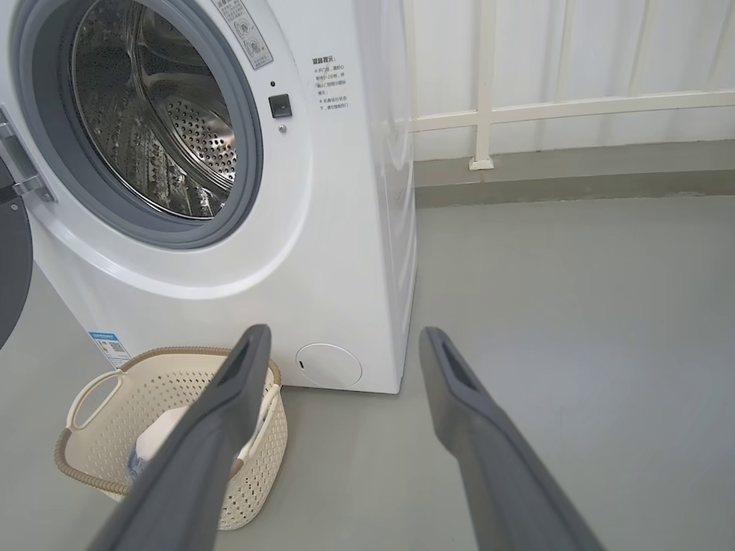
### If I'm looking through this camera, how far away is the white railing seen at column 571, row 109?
109.2 cm

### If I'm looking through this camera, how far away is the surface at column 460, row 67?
108.4 cm

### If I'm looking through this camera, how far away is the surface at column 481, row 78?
106.3 cm

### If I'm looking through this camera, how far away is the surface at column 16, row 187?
46.2 cm

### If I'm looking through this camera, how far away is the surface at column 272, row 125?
40.4 cm

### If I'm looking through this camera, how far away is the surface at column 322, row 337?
55.4 cm

